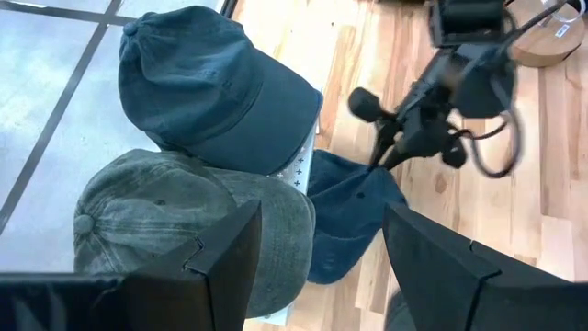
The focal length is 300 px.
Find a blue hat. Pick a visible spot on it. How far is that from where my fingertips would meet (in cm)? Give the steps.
Where the fingertips would meet: at (323, 220), depth ≈ 11.0 cm
Blue hat: at (352, 191), depth ≈ 46.9 cm
Forward = object depth - fingertip depth = 46.9 - 11.0 = 35.9 cm
Right of the fingertips ≈ 7.9 cm
Down from the fingertips ≈ 1.8 cm
Distance = √(forward² + right² + down²) = √(35.9² + 7.9² + 1.8²) = 36.8 cm
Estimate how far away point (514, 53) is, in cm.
55.0
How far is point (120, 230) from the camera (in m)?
0.270
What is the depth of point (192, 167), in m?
0.318
